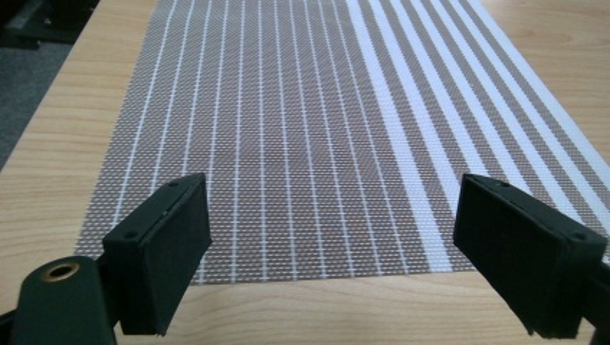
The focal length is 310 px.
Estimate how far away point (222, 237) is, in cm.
13.7
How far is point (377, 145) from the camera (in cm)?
18.2
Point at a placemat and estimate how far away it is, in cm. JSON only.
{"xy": [333, 104], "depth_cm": 19.6}
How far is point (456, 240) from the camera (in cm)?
9.4
